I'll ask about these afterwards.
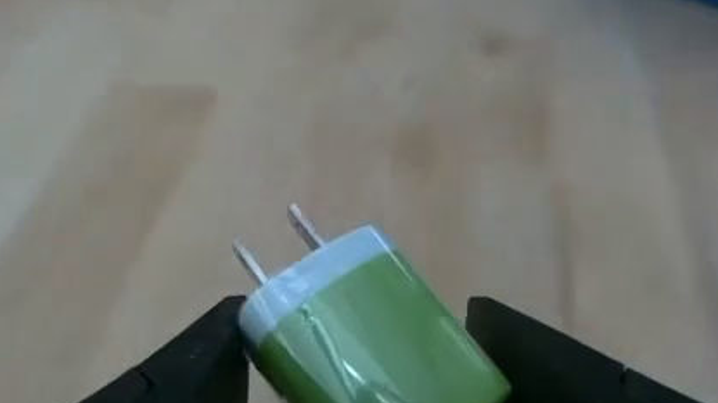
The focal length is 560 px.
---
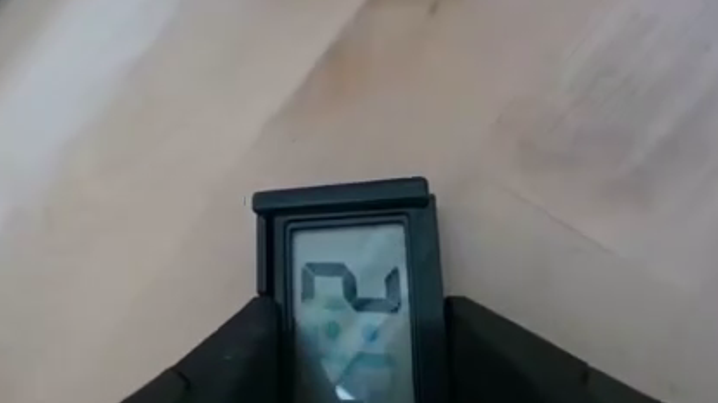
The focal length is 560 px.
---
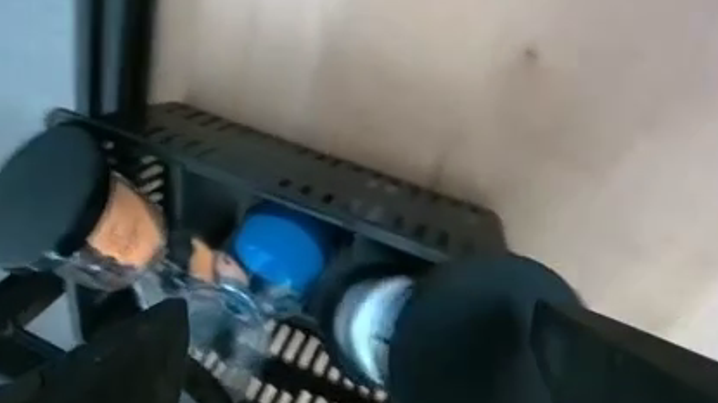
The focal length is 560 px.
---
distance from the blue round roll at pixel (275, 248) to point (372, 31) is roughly 2.9 inches
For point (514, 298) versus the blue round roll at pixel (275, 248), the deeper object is the blue round roll at pixel (275, 248).
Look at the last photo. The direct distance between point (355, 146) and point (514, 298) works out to 3.8 inches.
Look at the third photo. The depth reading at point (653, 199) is 7.0 inches.
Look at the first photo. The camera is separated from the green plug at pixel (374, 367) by 3.1 inches.
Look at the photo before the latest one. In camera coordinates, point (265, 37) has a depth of 4.8 inches.
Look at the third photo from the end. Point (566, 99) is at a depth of 9.8 inches.
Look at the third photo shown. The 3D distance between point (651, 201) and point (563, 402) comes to 4.0 inches.
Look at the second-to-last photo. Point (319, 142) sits 4.5 inches from the camera.
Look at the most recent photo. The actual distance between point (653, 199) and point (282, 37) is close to 4.9 inches.
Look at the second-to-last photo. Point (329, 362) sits 3.6 inches from the camera.
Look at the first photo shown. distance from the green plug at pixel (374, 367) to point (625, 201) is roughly 6.6 inches
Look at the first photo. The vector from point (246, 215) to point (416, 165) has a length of 2.6 inches.
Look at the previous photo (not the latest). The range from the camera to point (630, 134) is 4.0 inches.
